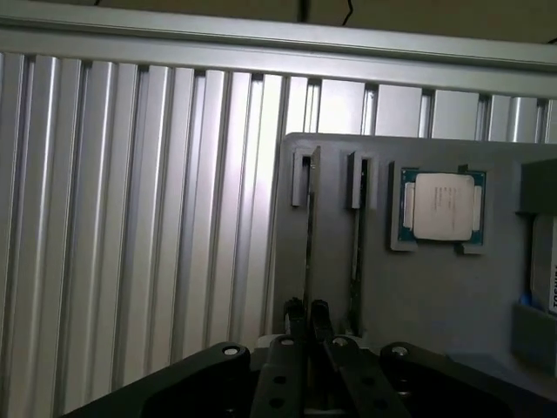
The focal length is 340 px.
How far from the camera would you say point (285, 72) is?
Estimated at 9.6 inches.

How much distance separates the camera from point (230, 305)?
Its depth is about 9.5 inches.

So how far away from us is point (297, 372) in this picture?
Around 3.5 inches.

What's the distance to point (95, 170) from the camera position?
Looks like 9.6 inches.

Depth estimate for point (268, 49), please.
Its depth is about 9.7 inches.

camera to point (222, 174) distance pls
I'd say 9.6 inches.

